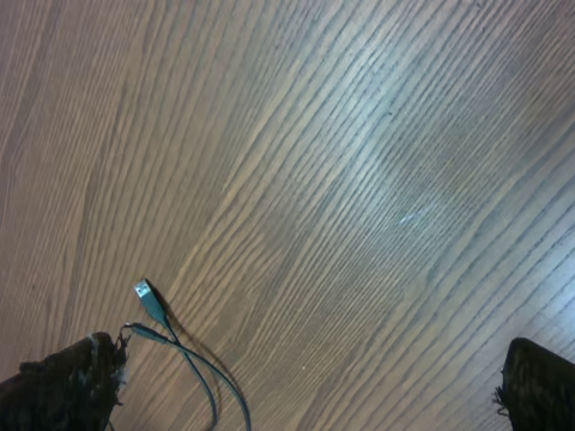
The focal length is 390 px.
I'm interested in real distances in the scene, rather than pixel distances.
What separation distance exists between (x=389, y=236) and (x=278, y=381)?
0.177 meters

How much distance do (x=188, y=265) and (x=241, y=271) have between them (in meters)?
0.053

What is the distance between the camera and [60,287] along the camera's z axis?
17.10 inches

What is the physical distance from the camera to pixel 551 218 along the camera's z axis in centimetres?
23.4

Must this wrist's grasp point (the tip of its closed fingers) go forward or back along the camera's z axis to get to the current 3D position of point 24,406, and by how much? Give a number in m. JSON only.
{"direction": "back", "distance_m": 0.027}

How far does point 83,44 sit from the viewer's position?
1.100 ft

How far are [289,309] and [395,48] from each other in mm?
217

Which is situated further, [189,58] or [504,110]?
[189,58]

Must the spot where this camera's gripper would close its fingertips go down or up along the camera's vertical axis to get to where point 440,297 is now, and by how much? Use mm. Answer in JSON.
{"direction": "down", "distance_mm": 26}

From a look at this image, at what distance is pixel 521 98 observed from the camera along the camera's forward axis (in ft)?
0.732

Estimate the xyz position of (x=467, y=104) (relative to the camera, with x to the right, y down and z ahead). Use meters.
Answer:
(0.114, -0.070, 0.236)

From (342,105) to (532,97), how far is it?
0.118 m

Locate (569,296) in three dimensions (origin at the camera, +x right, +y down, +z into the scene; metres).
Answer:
(0.187, 0.054, 0.242)

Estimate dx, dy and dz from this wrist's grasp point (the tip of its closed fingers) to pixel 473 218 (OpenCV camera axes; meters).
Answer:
(0.119, -0.032, 0.158)

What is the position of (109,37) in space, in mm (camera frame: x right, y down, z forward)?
(-143, -144, 323)

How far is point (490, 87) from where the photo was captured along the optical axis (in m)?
0.228

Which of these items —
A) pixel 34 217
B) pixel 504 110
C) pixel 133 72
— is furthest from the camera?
pixel 34 217

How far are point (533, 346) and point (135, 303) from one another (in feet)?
1.246

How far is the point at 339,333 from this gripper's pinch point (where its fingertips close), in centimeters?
23.5

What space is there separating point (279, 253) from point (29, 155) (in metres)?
0.272

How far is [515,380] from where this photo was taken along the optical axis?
8.8cm

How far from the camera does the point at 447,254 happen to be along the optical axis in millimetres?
266

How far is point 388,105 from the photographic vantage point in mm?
254

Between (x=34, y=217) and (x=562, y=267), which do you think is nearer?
(x=562, y=267)

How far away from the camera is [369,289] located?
29.7 centimetres

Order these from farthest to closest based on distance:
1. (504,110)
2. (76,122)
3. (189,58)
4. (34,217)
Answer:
1. (34,217)
2. (76,122)
3. (189,58)
4. (504,110)

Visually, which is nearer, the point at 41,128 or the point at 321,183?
the point at 321,183
